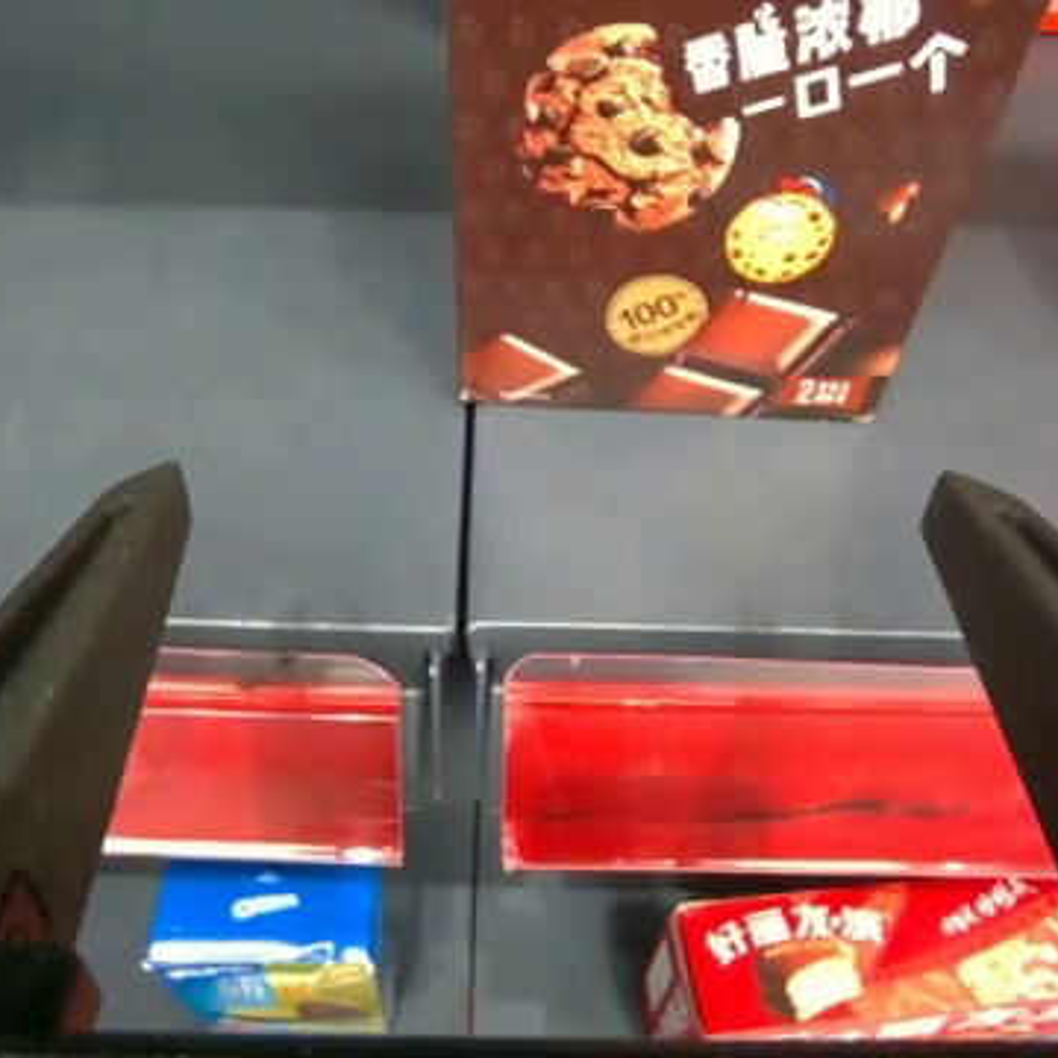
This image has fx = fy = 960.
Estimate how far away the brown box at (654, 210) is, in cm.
17.7
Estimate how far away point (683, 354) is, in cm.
20.4
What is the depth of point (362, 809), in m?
0.189
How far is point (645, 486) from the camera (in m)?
0.206
